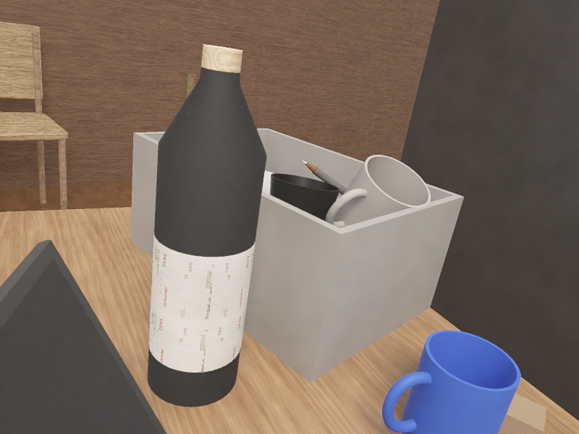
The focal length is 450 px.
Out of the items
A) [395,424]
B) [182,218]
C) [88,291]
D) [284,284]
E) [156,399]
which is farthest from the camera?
[88,291]

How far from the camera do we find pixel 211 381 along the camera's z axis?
41.3 centimetres

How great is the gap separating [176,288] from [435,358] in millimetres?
254

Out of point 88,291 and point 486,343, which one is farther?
point 88,291

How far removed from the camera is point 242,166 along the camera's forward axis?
1.124 ft

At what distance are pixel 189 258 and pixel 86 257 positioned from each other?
34.6 cm

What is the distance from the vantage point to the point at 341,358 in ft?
1.646

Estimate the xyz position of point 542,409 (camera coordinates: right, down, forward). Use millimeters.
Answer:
(248, 189, 446)

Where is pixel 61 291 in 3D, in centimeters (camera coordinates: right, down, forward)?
(-12.6, 4.1, 25.1)

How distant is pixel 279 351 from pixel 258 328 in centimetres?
3.7

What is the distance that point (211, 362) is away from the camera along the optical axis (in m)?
0.404

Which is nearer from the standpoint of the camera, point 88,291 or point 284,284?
point 284,284

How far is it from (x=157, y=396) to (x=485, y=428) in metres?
0.289

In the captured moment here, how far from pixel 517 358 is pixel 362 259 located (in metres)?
0.590

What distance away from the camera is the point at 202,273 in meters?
0.366

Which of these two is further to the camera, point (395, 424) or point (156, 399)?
point (156, 399)

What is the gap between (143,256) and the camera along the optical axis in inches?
26.16

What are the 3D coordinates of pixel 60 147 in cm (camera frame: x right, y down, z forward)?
(-97.2, -29.3, 192.6)

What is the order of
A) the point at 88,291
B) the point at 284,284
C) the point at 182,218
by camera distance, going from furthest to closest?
the point at 88,291
the point at 284,284
the point at 182,218

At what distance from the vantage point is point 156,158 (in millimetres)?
610

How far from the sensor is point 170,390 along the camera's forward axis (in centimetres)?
41.1

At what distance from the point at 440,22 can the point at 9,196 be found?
226.3cm

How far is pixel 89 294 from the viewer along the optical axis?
557 millimetres
